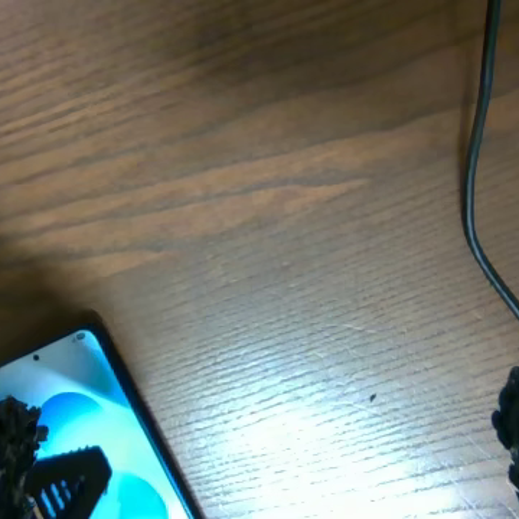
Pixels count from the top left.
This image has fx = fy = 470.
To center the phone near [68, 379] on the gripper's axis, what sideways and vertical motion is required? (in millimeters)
95 left; 89 down
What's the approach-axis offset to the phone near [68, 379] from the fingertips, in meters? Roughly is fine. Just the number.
0.12
